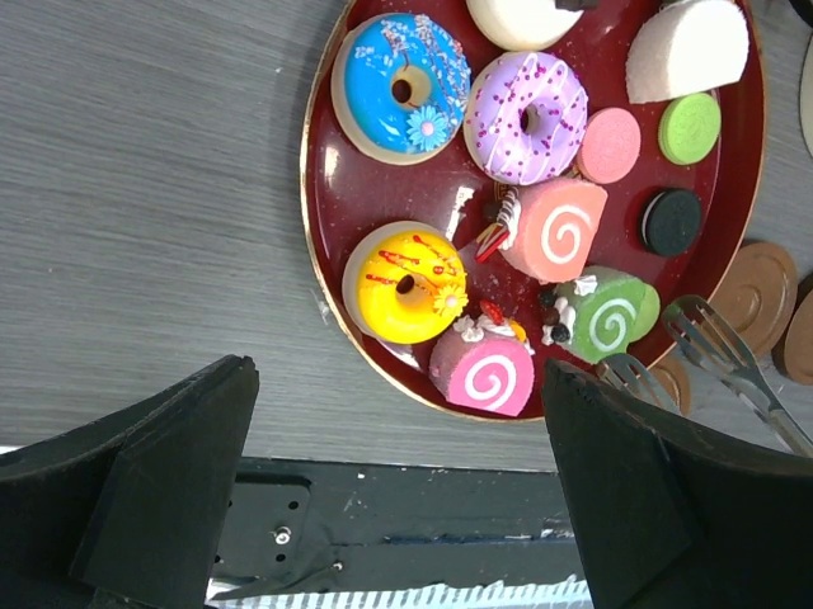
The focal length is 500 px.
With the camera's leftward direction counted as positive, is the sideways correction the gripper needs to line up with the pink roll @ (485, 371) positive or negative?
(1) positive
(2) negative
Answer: (2)
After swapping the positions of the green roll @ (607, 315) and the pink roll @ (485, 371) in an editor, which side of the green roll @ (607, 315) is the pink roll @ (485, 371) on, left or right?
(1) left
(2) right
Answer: (2)
